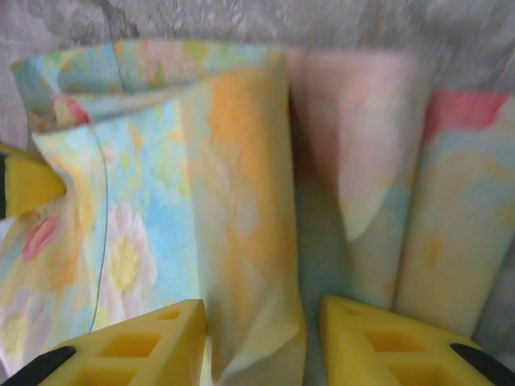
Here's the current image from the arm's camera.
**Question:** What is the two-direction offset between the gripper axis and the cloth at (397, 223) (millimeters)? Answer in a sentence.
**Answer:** Move 35 millimetres right and 30 millimetres up to align with the cloth at (397, 223).

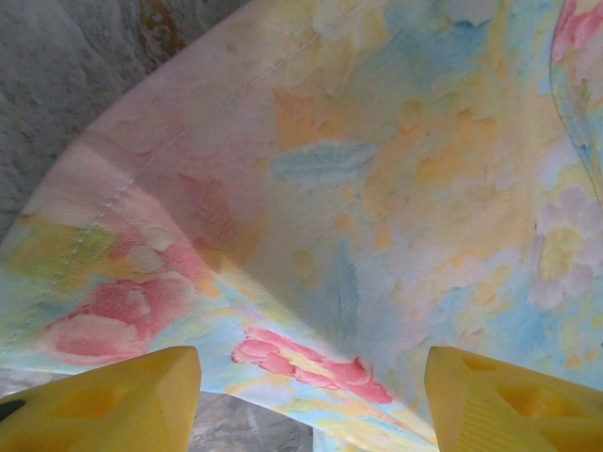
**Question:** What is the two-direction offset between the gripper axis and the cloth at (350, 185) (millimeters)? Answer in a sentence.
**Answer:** Move 11 millimetres right and 36 millimetres up to align with the cloth at (350, 185).

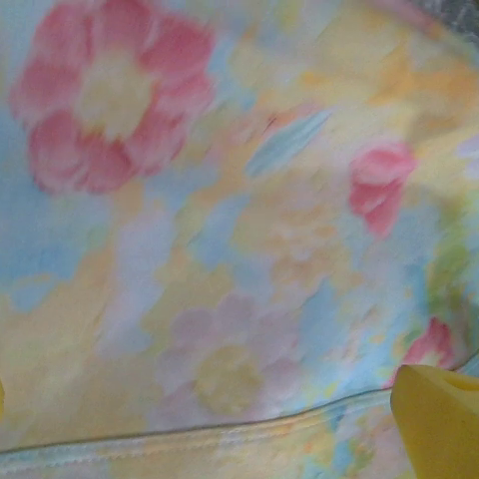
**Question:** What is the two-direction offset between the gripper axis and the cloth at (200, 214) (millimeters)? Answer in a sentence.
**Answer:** Move 1 millimetre right and 26 millimetres up to align with the cloth at (200, 214).

